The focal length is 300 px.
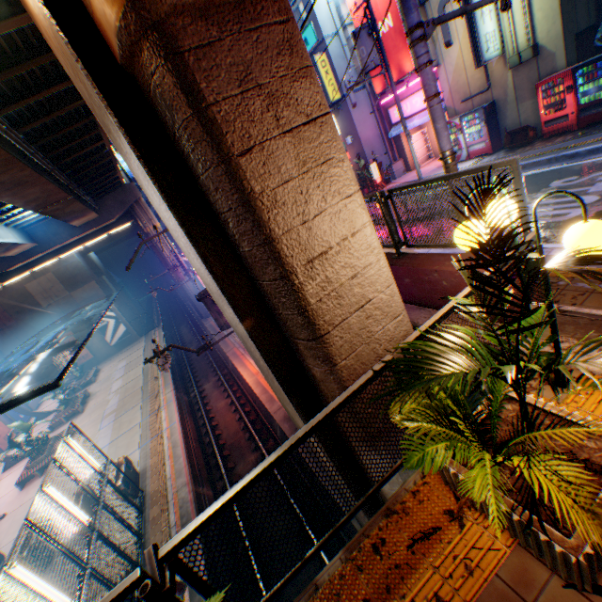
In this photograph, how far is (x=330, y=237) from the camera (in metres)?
3.17

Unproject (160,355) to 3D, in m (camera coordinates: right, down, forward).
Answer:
(-4.71, 1.81, 10.09)

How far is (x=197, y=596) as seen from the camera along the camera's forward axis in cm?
911

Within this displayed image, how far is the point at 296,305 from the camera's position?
3.16m

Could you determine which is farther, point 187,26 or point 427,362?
point 187,26

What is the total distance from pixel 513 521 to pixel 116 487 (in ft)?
48.7

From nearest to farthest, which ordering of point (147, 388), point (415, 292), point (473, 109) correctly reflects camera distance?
point (415, 292)
point (473, 109)
point (147, 388)

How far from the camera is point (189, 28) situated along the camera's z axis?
7.64 ft

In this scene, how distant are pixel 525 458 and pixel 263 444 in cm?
1491

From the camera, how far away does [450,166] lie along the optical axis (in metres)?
4.93

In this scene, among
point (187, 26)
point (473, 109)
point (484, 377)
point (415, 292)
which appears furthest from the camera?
point (473, 109)

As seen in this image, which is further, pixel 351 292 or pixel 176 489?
pixel 176 489

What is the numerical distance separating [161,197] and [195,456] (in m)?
16.1

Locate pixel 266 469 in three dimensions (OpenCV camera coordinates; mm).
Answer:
(-272, 1339, 2387)

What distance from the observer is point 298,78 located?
2.76 metres

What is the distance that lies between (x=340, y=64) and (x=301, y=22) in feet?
12.8

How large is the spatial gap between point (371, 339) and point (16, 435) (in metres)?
38.6

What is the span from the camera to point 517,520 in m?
2.08

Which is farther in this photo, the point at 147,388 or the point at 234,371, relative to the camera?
the point at 147,388

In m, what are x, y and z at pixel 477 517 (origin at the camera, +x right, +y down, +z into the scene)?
(1.48, 1.82, 2.53)

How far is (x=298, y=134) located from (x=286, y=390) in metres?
3.08

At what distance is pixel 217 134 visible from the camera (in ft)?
8.33

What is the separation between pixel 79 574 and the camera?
8.55m
